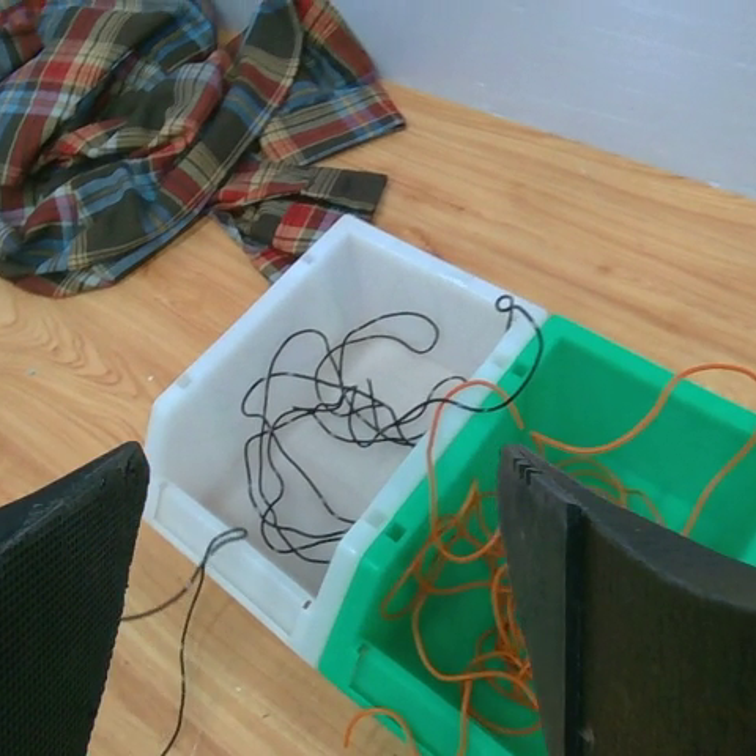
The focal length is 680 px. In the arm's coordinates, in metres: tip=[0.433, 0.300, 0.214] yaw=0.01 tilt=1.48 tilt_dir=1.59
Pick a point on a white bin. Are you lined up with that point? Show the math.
White bin: pixel (363, 276)
Where the gripper would land if lowered vertically: (381, 640)
Offset right in the image: about -0.004 m
Offset up in the image: about 0.183 m
Image right, in the arm's axes = (cos(yaw), sin(yaw)) = (cos(0.01), sin(0.01)) = (1.000, 0.010)
Image up, in the arm's axes = (-sin(yaw), cos(yaw)) = (-0.010, 1.000)
Move = offset right * image right + offset up * image up = -0.004 * (1.000, 0.010) + 0.183 * (-0.010, 1.000) = (-0.006, 0.183) m
Goal = tip + move = (0.433, 0.300) + (-0.006, 0.183) = (0.427, 0.483) m
Distance to move = sqrt((-0.006)^2 + 0.183^2) = 0.183 m
Lined up (within 0.02 m)? 0.183 >= 0.02, so no
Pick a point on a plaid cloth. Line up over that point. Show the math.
Plaid cloth: pixel (103, 129)
Where the gripper would land if lowered vertically: (381, 640)
Offset right in the image: about -0.194 m
Offset up in the image: about 0.360 m
Image right, in the arm's axes = (cos(yaw), sin(yaw)) = (cos(0.01), sin(0.01)) = (1.000, 0.010)
Image up, in the arm's axes = (-sin(yaw), cos(yaw)) = (-0.010, 1.000)
Move = offset right * image right + offset up * image up = -0.194 * (1.000, 0.010) + 0.360 * (-0.010, 1.000) = (-0.198, 0.358) m
Goal = tip + move = (0.433, 0.300) + (-0.198, 0.358) = (0.235, 0.658) m
Distance to move = sqrt((-0.198)^2 + 0.358^2) = 0.409 m
Lined up to begin with (within 0.02 m)? 0.409 >= 0.02, so no
